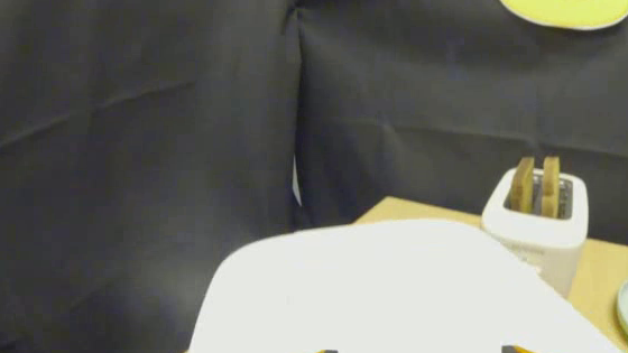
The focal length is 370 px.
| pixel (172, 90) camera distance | 0.740 metres |
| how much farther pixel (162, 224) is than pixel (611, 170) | 0.228 metres |
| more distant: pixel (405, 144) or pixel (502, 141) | Pixel (405, 144) |
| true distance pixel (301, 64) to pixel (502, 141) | 0.577 metres |
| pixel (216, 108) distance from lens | 0.818 metres |
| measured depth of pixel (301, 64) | 0.946 metres |
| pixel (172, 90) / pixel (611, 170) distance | 0.967 metres |
